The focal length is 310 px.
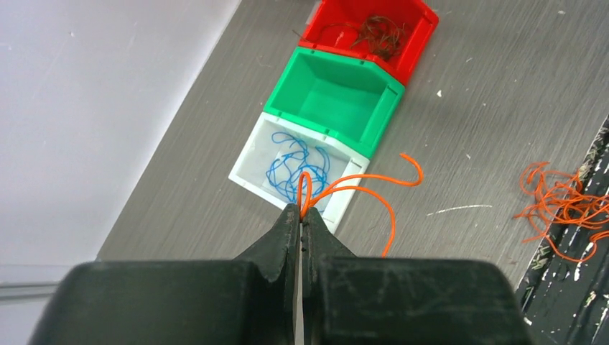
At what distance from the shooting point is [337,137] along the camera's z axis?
428mm

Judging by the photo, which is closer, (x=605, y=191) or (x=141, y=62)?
(x=605, y=191)

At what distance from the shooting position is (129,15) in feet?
1.895

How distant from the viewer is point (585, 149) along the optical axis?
1.213 feet

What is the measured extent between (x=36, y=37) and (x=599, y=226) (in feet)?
2.700

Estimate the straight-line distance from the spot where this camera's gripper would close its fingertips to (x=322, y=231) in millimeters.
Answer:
46

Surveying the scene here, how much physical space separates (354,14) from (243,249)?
0.448 meters

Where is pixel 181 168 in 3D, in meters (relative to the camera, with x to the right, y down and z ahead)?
(-0.259, -0.013, 0.654)

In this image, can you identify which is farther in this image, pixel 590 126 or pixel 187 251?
pixel 187 251

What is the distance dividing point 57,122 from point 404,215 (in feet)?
2.039

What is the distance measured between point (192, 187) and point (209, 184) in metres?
0.042

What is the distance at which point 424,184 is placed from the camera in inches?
17.26

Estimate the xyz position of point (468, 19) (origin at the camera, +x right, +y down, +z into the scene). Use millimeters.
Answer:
(253, -238, 473)

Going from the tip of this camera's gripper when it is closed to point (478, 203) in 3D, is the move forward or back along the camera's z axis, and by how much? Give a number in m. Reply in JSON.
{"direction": "forward", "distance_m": 0.254}

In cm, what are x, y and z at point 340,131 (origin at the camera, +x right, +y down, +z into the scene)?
(6.1, -7.2, 51.4)

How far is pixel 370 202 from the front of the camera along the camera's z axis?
0.464 metres

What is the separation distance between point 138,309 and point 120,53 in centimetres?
69.8

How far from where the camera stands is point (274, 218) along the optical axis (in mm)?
527

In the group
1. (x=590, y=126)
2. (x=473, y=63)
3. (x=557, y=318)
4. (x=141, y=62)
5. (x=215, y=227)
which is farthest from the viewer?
(x=141, y=62)

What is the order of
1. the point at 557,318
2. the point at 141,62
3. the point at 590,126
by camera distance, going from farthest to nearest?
the point at 141,62 > the point at 590,126 > the point at 557,318

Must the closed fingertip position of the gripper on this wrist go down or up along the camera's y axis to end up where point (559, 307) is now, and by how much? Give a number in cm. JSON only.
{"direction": "down", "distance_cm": 13.1}

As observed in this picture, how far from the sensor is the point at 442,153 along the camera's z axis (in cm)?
43.9

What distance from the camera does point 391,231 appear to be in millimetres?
436

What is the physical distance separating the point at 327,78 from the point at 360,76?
3.34 inches

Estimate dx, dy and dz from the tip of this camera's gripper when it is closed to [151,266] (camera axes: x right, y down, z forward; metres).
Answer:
(-0.015, -0.008, -0.115)

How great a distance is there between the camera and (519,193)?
386 millimetres
